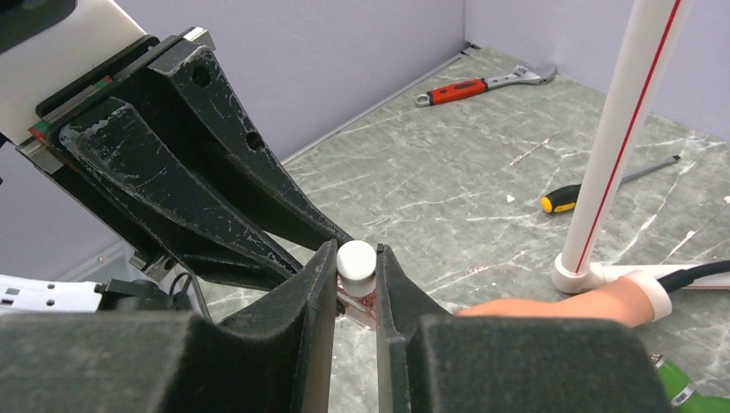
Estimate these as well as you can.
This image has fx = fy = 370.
From the camera's point of view, how much farther is the spot at pixel <613, 219> than the spot at pixel <216, 211> in cm?
=> about 32.3 cm
Which is at a greater distance from the camera, the spot at pixel <186, 286> or the spot at pixel <514, 297>?
=> the spot at pixel <186, 286>
How far would I have to move to get from the spot at pixel <613, 219> to the spot at pixel <514, 297> in a straight line in cm?
=> about 16.9 cm
Does the camera see the spot at pixel <699, 19> at a greater distance than the spot at pixel <624, 53>?
=> yes
Please tell me the depth of the spot at pixel <98, 260> as seen from the camera. Measure in cm.
=> about 64.5 cm
Work out how far the spot at pixel <624, 53> is from the spot at pixel <699, 19>. Measure in cm.
=> about 38.8 cm
